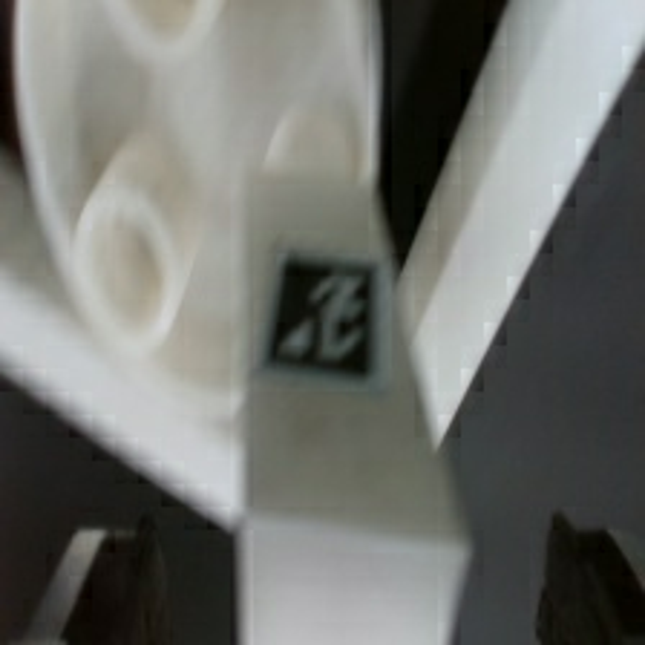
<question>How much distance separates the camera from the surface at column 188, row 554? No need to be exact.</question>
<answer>Approx. 23 cm.</answer>
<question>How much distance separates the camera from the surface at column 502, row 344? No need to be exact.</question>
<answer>Approx. 17 cm.</answer>
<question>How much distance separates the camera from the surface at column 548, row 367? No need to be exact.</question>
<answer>Approx. 17 cm.</answer>
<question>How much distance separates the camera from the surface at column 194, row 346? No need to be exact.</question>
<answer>Approx. 17 cm.</answer>
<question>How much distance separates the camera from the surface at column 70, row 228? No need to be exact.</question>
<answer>Approx. 14 cm.</answer>
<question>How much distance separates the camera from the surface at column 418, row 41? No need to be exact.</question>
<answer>Approx. 14 cm.</answer>
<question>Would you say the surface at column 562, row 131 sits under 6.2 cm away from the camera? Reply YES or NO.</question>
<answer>NO.</answer>
